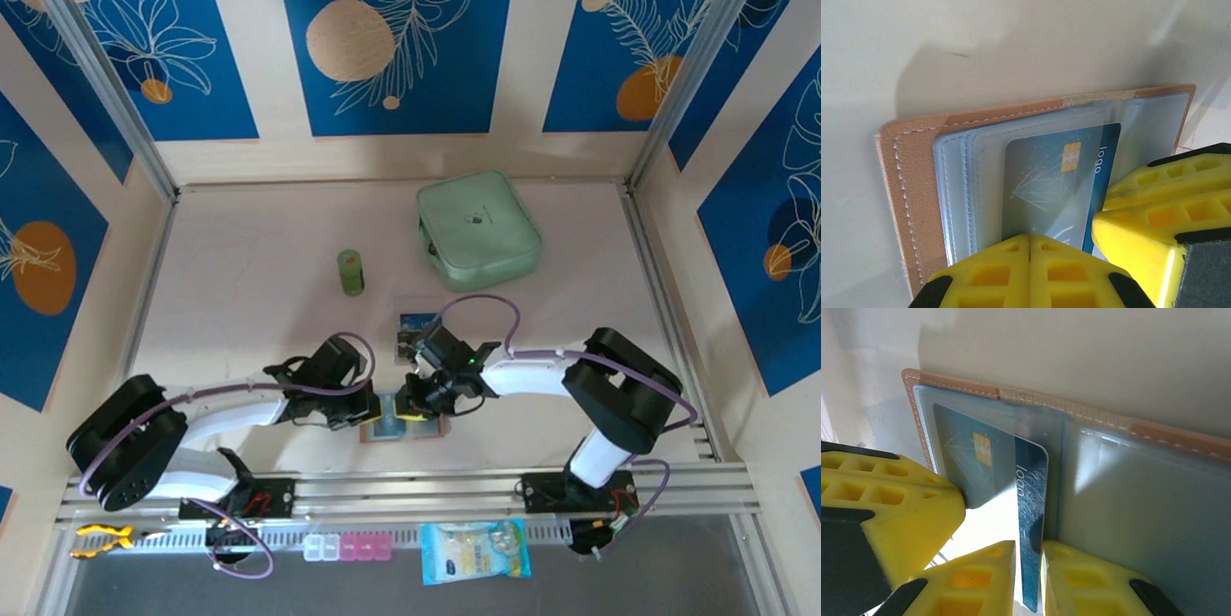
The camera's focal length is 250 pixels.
1. Which has the larger distance to the camera, the blue credit card at [1046, 186] or the open holder at [911, 192]? Answer in a sentence.
Between the blue credit card at [1046, 186] and the open holder at [911, 192], the more distant from the lens is the blue credit card.
2. Which has the larger distance to the camera, pixel [1154, 99] or pixel [1005, 41]? Answer in a sentence.
Between pixel [1154, 99] and pixel [1005, 41], the more distant from the lens is pixel [1154, 99].
3. Which has the larger distance to the camera, pixel [1152, 13] or pixel [1056, 139]? Answer in a sentence.
Between pixel [1152, 13] and pixel [1056, 139], the more distant from the lens is pixel [1152, 13].
4. For this image, determine the depth of pixel [995, 150]. Tell me briefly.
The camera depth at pixel [995, 150] is 2.8 inches.
5. What's the length of the vector from pixel [1005, 41] to the open holder at [911, 192]? Answer in a sentence.
In the real scene, pixel [1005, 41] and the open holder at [911, 192] are separated by 1.9 inches, point to point.
6. Report the depth value at pixel [954, 114]. Tell me briefly.
The picture puts pixel [954, 114] at a depth of 2.6 inches.
7. Can you measure pixel [995, 150] to the blue credit card at [1046, 186]? Answer in a sentence.
The blue credit card at [1046, 186] lies at a distance from pixel [995, 150] of about 1.0 inches.
8. Estimate the distance that separates pixel [1056, 139] and pixel [954, 114]. Tell me briefly.
The distance of pixel [1056, 139] from pixel [954, 114] is about 1.3 inches.
